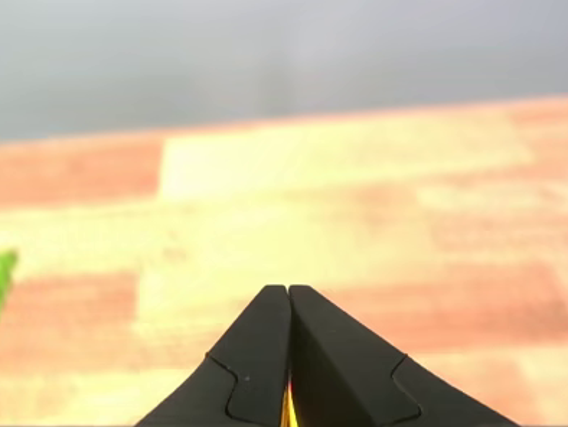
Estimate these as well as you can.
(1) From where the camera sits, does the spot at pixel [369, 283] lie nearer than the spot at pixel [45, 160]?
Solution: Yes.
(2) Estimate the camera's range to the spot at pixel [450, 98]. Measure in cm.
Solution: 111.1 centimetres.
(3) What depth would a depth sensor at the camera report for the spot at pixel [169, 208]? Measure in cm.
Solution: 43.3 centimetres.
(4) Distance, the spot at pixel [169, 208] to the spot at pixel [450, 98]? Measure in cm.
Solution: 81.9 centimetres.
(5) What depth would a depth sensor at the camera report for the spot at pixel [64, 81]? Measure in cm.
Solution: 102.7 centimetres.
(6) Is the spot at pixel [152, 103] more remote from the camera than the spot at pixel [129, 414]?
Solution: Yes.
